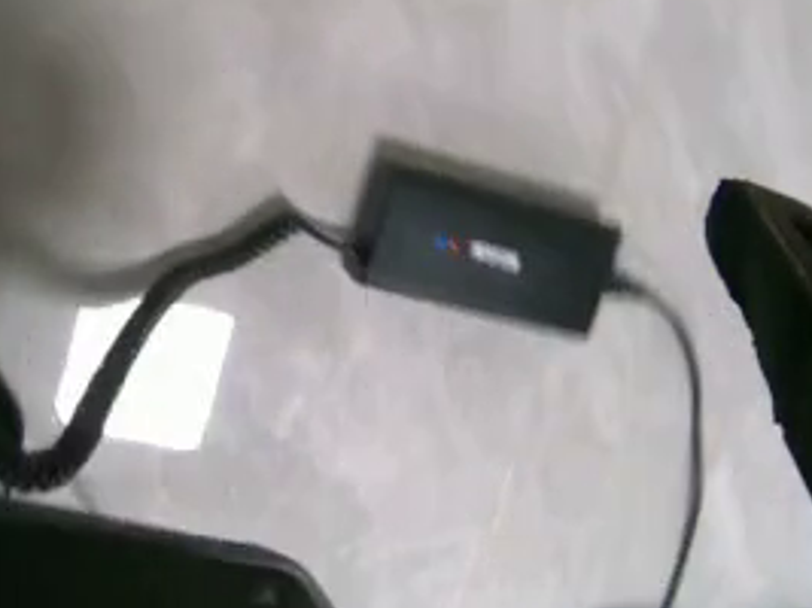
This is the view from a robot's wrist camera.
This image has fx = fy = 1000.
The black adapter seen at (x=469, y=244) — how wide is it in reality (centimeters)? Approximately 10.6 cm.
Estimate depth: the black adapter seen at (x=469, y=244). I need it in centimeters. The camera is 79.7 cm from the black adapter seen at (x=469, y=244).
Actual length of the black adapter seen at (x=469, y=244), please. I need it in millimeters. Somewhere around 219 mm.
